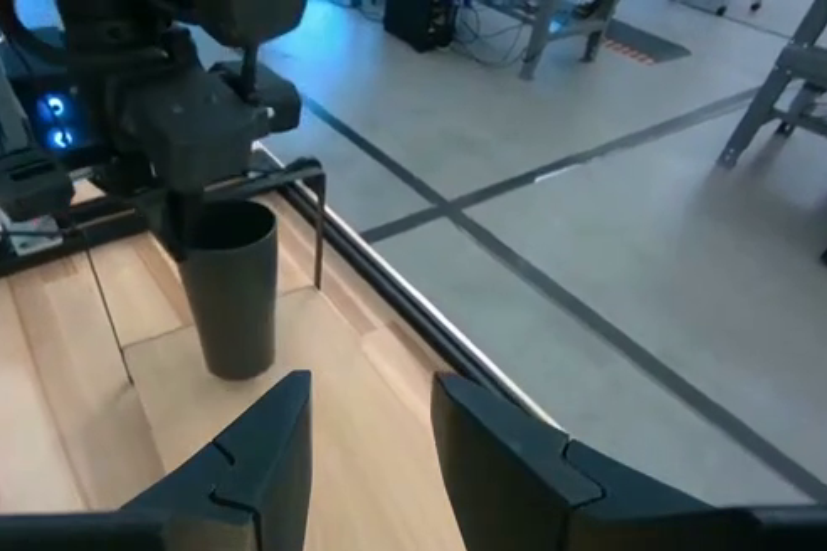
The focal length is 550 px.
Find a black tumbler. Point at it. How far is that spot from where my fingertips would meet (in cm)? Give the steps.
Where the fingertips would meet: at (387, 394), depth ≈ 10.9 cm
Black tumbler: at (232, 289), depth ≈ 40.4 cm
Ahead = object depth - fingertip depth = 40.4 - 10.9 = 29.5 cm
Right of the fingertips ≈ -8.5 cm
Down from the fingertips ≈ -2.6 cm
Straight-line distance = sqrt(ahead^2 + right^2 + down^2) = sqrt(29.5^2 + (-8.5)^2 + (-2.6)^2) = 30.8 cm
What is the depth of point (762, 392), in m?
1.642
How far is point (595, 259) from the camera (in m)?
2.053
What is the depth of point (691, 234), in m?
2.201
